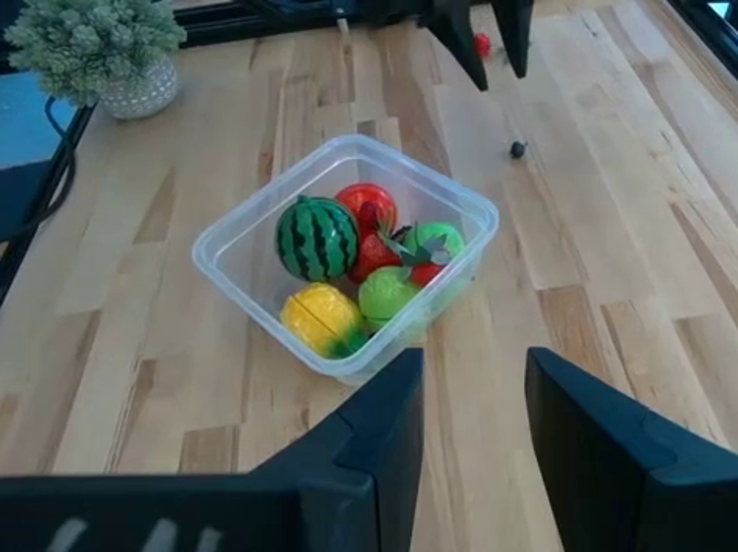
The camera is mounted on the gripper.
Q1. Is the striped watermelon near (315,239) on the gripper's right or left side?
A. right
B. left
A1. B.

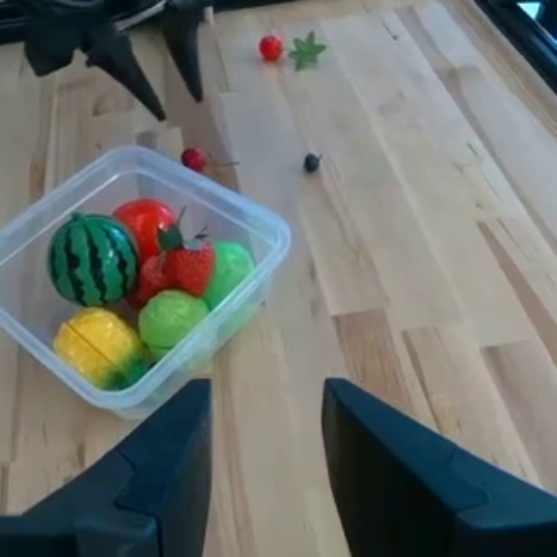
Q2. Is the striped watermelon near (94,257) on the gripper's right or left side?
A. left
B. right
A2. A.

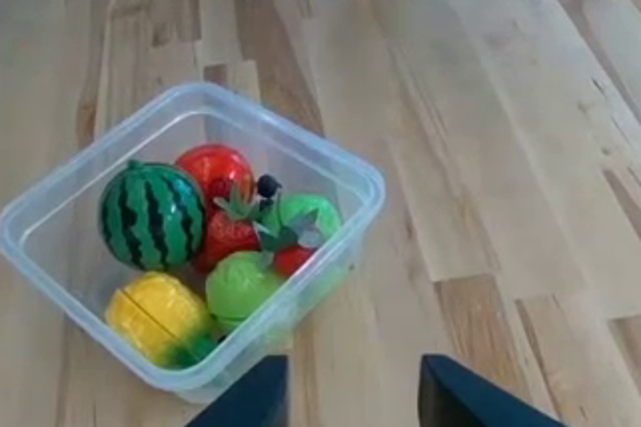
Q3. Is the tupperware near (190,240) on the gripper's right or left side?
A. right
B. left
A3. B.

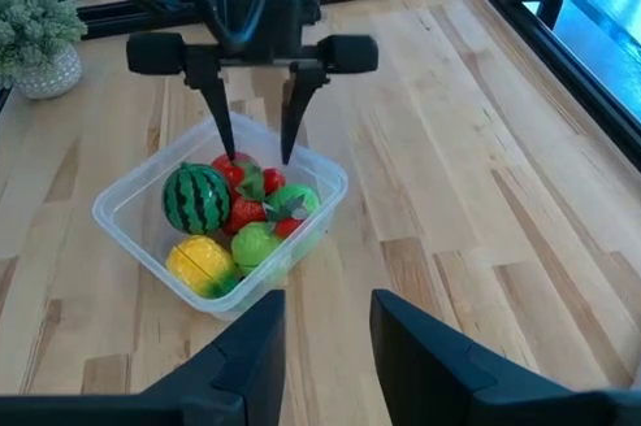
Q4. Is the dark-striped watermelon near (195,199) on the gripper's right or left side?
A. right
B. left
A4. B.

